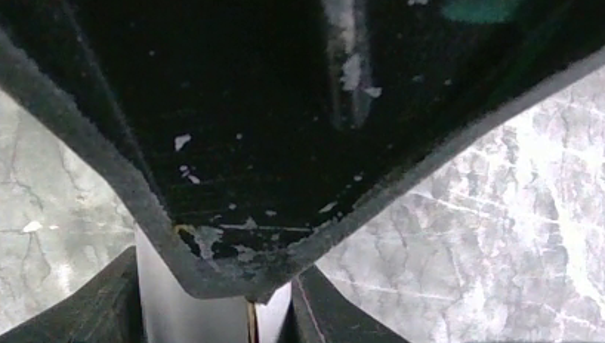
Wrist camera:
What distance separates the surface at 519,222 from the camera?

233 mm

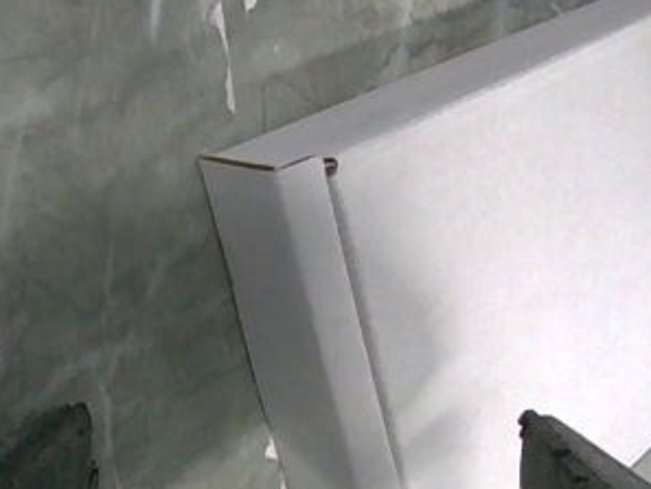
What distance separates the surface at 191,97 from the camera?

160 mm

